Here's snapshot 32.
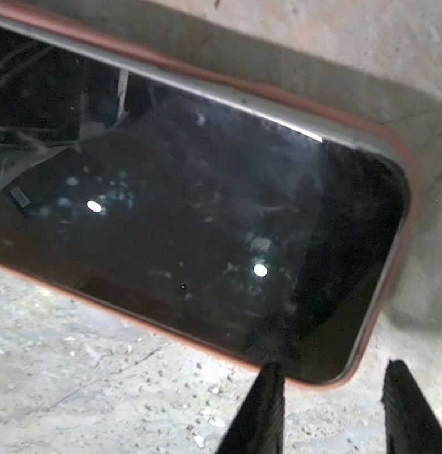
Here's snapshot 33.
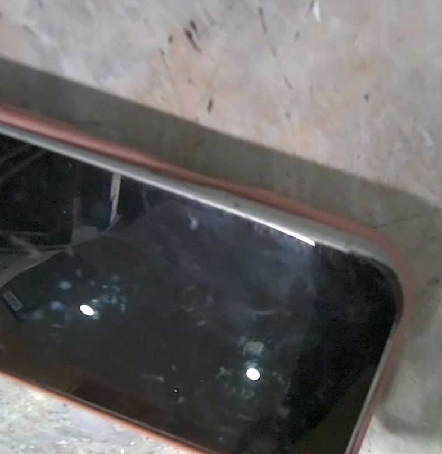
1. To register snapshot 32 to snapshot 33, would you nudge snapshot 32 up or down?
Down
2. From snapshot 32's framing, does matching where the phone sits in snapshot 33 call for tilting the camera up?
Yes
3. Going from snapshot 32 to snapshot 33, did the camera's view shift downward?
No
